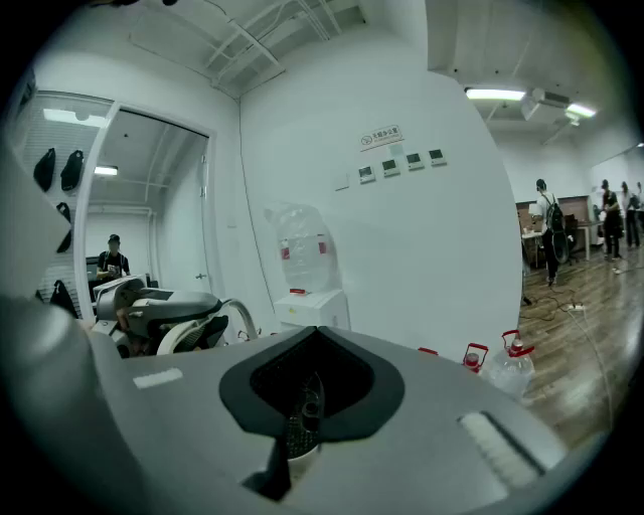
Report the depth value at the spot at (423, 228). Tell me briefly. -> About 61.7 cm from the camera.
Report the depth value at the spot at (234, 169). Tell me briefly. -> About 112.7 cm from the camera.
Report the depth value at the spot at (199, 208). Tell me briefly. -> About 103.1 cm from the camera.
